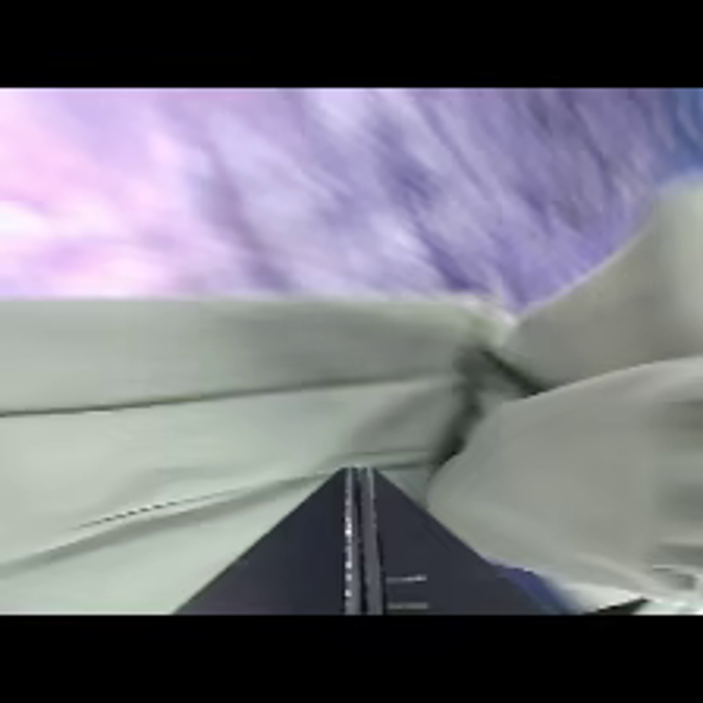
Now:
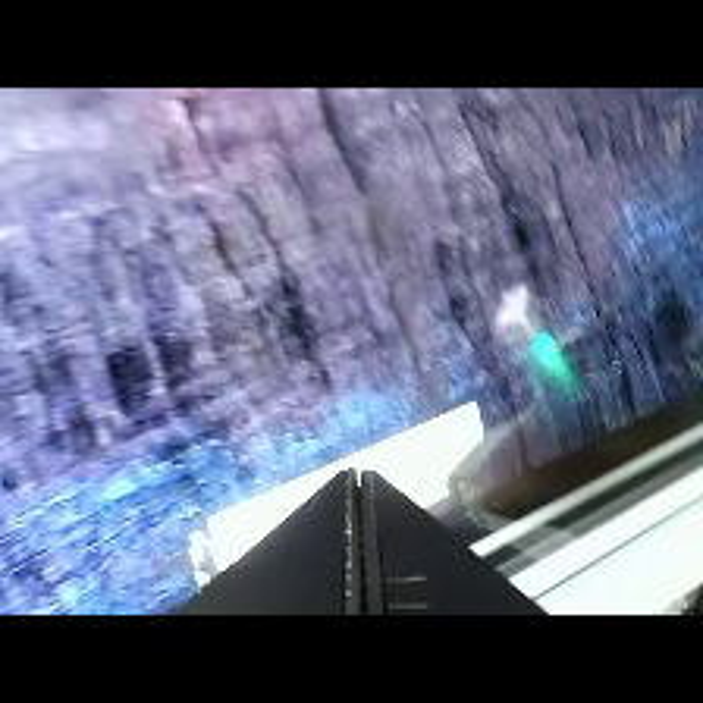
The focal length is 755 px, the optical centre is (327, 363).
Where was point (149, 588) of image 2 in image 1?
out of view
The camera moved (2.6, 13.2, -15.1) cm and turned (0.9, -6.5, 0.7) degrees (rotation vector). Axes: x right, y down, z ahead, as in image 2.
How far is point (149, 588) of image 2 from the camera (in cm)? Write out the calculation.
Match in image 1: out of view, so can't triangulate
Depth by eye ≈ 45.9 cm
